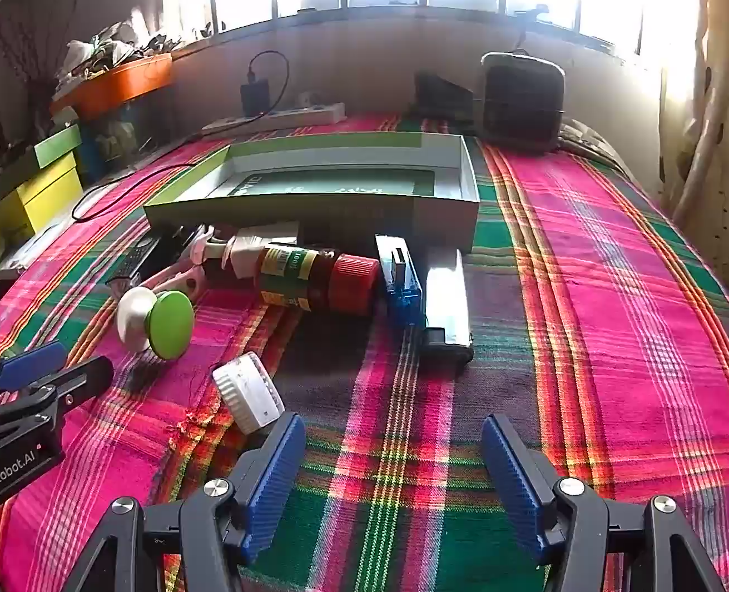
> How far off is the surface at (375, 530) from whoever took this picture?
3.6 inches.
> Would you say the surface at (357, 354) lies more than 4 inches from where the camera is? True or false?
True.
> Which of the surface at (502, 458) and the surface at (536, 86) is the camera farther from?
The surface at (536, 86).
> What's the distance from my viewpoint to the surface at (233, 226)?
8.6 inches.
